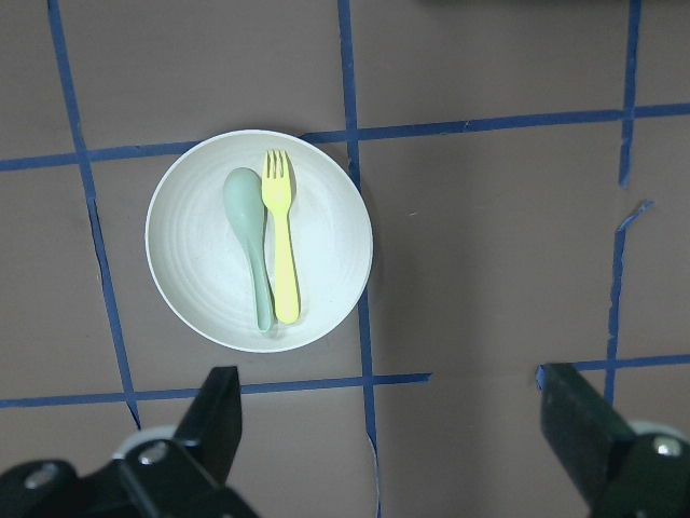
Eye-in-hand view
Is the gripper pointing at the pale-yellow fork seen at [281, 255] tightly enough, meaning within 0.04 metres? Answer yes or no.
no
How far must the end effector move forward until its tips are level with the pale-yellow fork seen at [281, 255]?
296 millimetres
